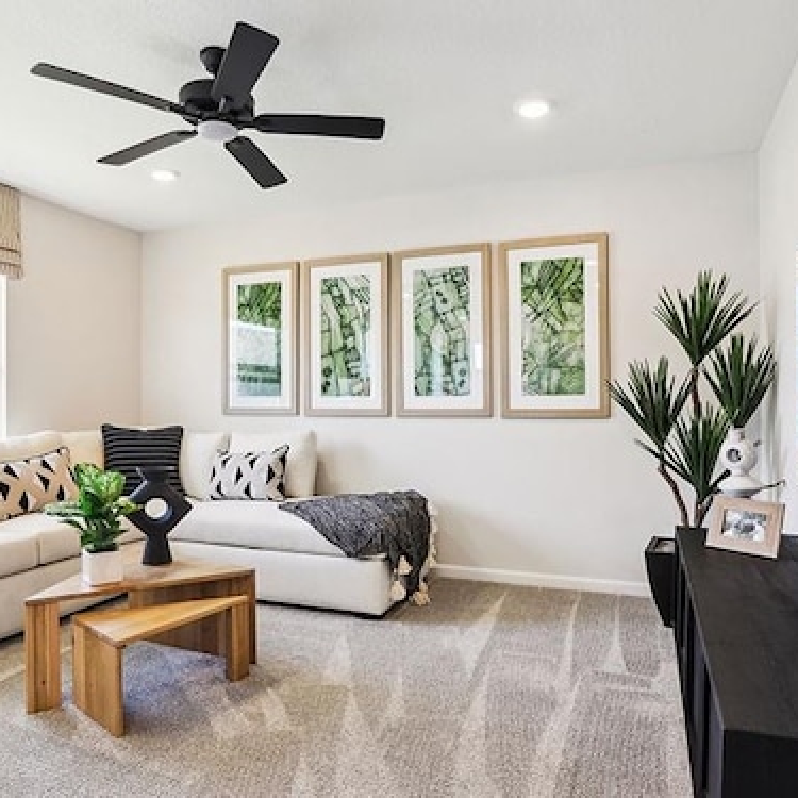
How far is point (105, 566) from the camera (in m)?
2.582
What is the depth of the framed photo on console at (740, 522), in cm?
231.1
